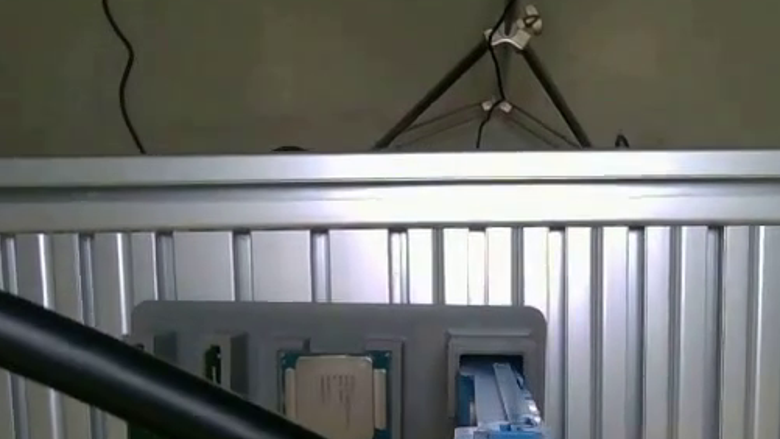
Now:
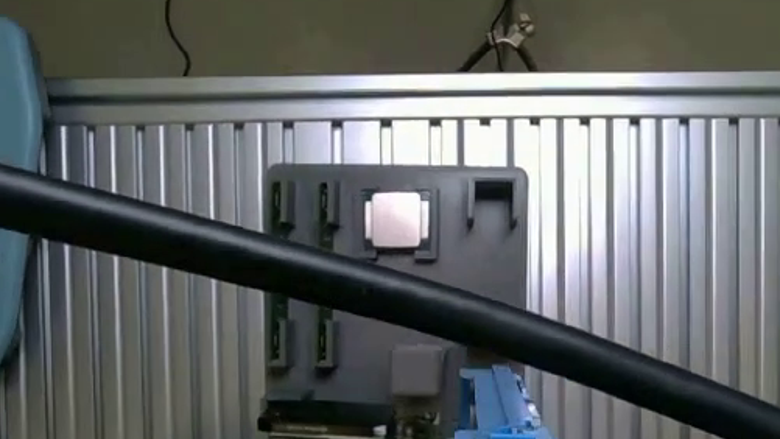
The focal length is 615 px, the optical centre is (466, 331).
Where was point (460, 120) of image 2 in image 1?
[436, 228]
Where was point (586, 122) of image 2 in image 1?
[637, 228]
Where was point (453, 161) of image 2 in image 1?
[427, 296]
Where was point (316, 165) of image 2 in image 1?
[211, 304]
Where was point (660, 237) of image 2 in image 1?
[750, 410]
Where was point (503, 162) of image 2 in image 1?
[506, 298]
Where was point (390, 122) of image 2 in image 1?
[325, 230]
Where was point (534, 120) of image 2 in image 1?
[556, 226]
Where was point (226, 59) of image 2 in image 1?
[176, 53]
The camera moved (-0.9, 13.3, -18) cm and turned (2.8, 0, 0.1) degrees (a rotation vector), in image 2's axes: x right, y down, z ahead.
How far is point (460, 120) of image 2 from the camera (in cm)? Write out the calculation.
Match in image 1: (436, 228)
Lens distortion: small
Without the rotation = (436, 228) rotated by (-2.8, 0, -0.1) degrees = (436, 259)
Shift in y = 259 - 120 = 139 px
Pixels from centre = 259 - 331 = -72 px
Depth = (focal length * move down - pixels from centre * move ahead) / shift = (615 * 13.3 - (-72) * (-18)) / 139 = (8179.5 - 1296) / 139 = 6883.5 / 139 = 49.5 cm
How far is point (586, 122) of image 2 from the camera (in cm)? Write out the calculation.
Match in image 1: (637, 228)
Lens distortion: small
Without the rotation = (637, 228) rotated by (-2.8, 0, -0.1) degrees = (636, 258)
Shift in y = 258 - 122 = 136 px
Pixels from centre = 258 - 331 = -73 px
Depth = (focal length * move down - pixels from centre * move ahead) / shift = (615 * 13.3 - (-73) * (-18)) / 136 = (8179.5 - 1314) / 136 = 6865.5 / 136 = 50.5 cm
